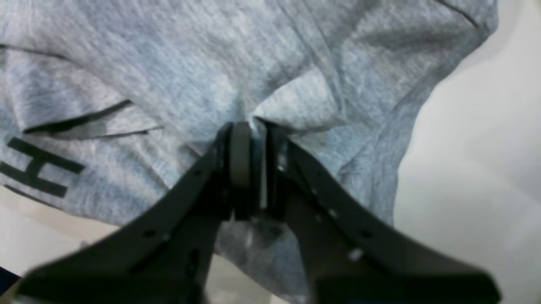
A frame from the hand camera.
(1) Work out which of point (486, 90) and the T-shirt located at (169, 63) is closer to the camera. Tell me briefly.
Solution: The T-shirt located at (169, 63).
(2) delta depth point (499, 238) vs point (431, 13), in millimetres? Answer in a sentence.
Solution: It's 51 millimeters deeper.
(3) distance from camera to point (412, 42), in millimetres? Tell me briefly.
Solution: 121 millimeters, roughly.
(4) What is the distance between the camera and point (502, 215), in millimetres? Tell me briefly.
Solution: Around 164 millimeters.
(5) So how far is the T-shirt located at (169, 63) from point (211, 123), in millimetres? Answer in a sentence.
Solution: It's about 36 millimeters.
(6) Find the distance between point (211, 123) and the camera. Report lengths in millimetres. Tell me briefly.
Solution: Approximately 117 millimeters.
(7) Let me know the depth of point (152, 96). Report lengths in millimetres. Tell me briefly.
Solution: 113 millimeters from the camera.
